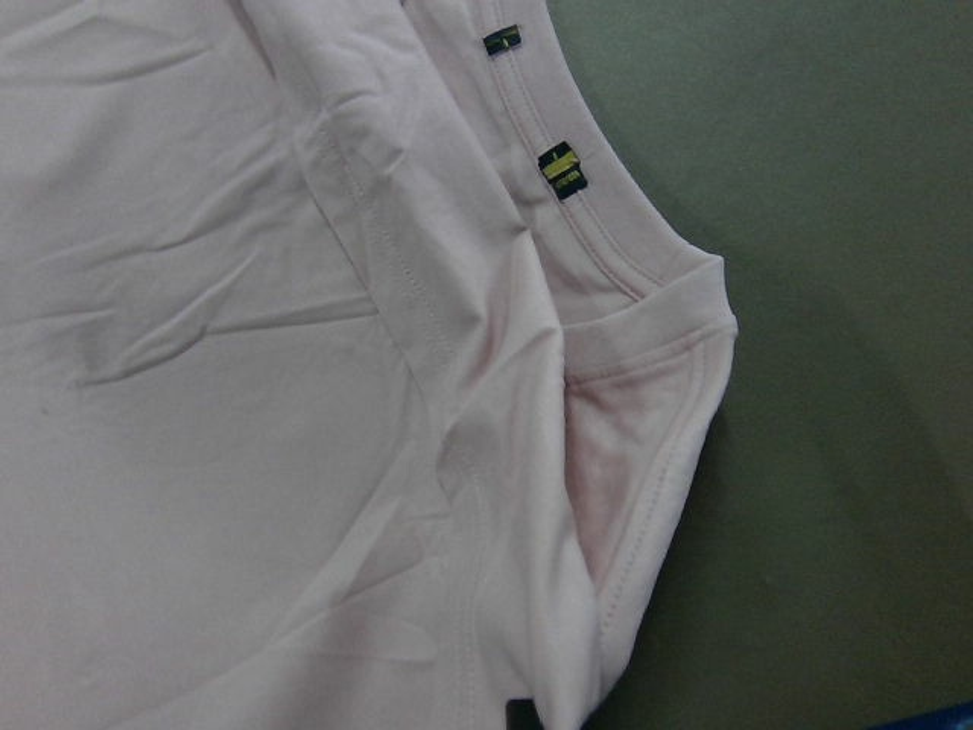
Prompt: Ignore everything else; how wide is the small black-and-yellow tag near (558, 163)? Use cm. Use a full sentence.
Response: The estimated width of the small black-and-yellow tag near (558, 163) is 1.2 cm.

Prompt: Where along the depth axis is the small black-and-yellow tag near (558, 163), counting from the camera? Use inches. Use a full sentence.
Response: The depth of the small black-and-yellow tag near (558, 163) is 9.4 in.

